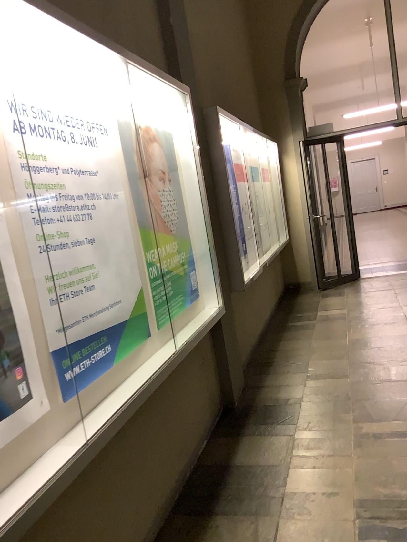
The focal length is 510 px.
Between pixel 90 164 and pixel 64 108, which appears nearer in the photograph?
pixel 64 108

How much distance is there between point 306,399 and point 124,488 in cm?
185

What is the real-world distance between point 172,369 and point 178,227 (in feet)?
2.92

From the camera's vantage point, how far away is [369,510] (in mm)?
2284

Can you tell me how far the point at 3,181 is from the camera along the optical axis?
61.2 inches

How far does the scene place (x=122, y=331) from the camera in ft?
7.27

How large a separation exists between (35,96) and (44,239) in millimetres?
504

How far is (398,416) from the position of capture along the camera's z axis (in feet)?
10.3

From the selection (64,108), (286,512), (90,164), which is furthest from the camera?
(286,512)

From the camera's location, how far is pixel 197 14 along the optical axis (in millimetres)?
4534

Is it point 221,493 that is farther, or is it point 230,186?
point 230,186

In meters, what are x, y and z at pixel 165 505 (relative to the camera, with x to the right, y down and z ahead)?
(-0.19, 1.15, 2.50)

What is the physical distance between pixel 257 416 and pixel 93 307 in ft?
6.21

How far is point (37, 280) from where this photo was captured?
166cm

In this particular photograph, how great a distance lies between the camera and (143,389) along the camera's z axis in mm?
2100

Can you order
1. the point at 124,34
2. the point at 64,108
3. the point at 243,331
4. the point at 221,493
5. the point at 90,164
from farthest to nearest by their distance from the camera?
the point at 243,331 > the point at 124,34 > the point at 221,493 > the point at 90,164 > the point at 64,108

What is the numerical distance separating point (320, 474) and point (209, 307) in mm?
1231

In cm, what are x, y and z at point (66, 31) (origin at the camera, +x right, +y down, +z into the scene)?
(-48, -83, 179)

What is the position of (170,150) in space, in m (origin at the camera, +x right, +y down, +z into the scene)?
(-0.20, -0.75, 3.18)

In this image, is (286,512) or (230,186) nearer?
(286,512)

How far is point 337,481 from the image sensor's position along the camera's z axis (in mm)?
2547

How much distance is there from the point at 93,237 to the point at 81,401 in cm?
65

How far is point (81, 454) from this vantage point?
5.11 ft
